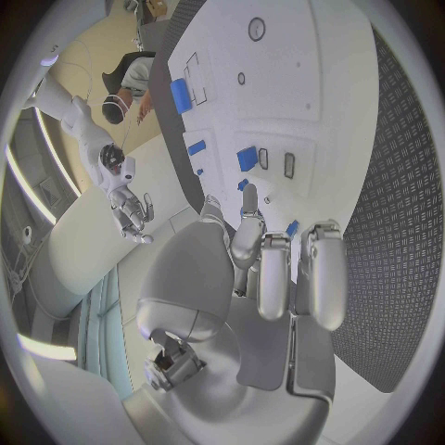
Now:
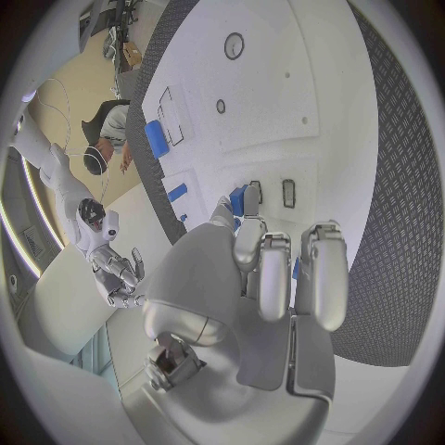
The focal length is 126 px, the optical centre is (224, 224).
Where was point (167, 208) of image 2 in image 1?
[185, 161]
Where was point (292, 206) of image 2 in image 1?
[291, 177]
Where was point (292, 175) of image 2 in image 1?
[293, 150]
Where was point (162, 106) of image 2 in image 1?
[189, 67]
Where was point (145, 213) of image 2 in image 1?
[162, 164]
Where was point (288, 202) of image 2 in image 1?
[288, 173]
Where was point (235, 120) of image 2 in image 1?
[251, 94]
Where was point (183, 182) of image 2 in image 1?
[202, 139]
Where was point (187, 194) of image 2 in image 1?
[205, 150]
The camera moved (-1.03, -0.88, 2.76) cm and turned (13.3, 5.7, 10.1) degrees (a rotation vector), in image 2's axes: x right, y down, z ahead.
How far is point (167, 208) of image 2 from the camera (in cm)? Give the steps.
Match in image 1: (185, 161)
Lens distortion: too large to triangulate
Depth: about 41.5 cm
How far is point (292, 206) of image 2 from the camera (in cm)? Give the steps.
Match in image 1: (291, 177)
Lens distortion: too large to triangulate
Depth: about 11.1 cm
